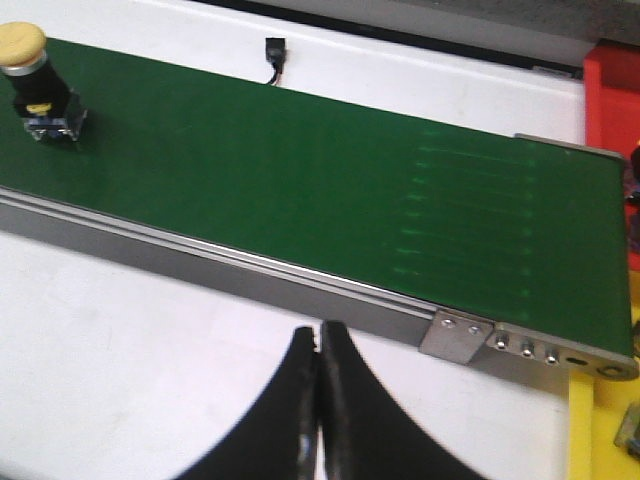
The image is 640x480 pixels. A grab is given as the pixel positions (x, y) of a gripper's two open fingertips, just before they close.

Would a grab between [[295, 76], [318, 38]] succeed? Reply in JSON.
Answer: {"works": false, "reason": "misses"}

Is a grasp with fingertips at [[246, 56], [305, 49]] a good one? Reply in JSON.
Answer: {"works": true}

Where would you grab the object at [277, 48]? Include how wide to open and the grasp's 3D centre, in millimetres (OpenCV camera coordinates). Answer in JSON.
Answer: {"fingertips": [[256, 61], [294, 60]], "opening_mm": 39, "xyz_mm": [-42, -171, 505]}

